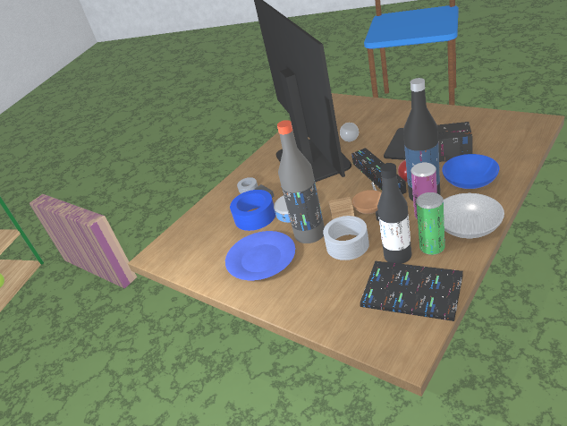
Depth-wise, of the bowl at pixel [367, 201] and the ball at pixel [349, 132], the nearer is the bowl.
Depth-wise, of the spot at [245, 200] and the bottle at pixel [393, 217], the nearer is the bottle at pixel [393, 217].
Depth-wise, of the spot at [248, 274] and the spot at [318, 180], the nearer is the spot at [248, 274].
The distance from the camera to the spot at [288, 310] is 1.09 m.
